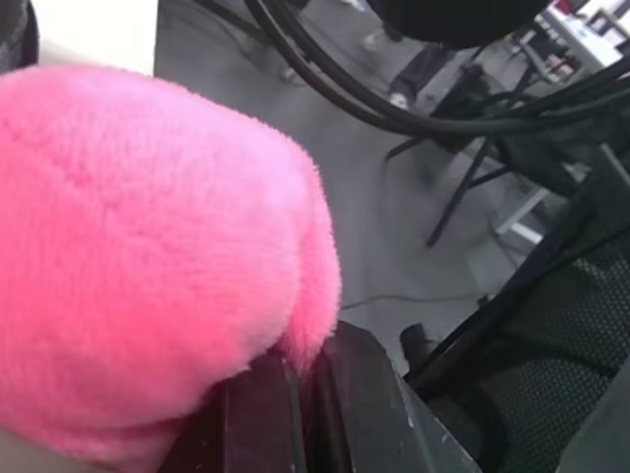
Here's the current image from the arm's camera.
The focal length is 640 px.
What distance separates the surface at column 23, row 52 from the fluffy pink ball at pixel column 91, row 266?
I get 18 centimetres.

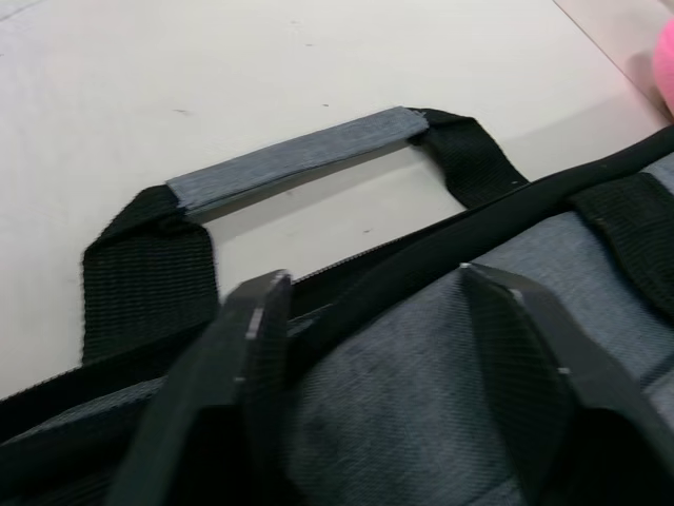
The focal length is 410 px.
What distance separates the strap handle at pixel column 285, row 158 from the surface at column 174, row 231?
I get 4 centimetres.

